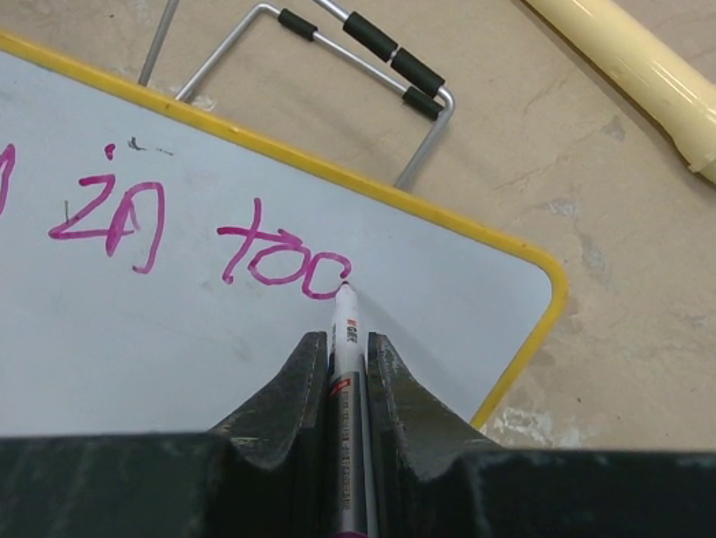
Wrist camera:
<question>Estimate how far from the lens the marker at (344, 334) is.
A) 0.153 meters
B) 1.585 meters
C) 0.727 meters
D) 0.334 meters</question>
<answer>A</answer>
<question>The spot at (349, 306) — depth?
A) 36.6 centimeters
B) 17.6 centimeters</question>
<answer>B</answer>
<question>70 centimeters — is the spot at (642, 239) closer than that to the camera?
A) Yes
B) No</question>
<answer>A</answer>
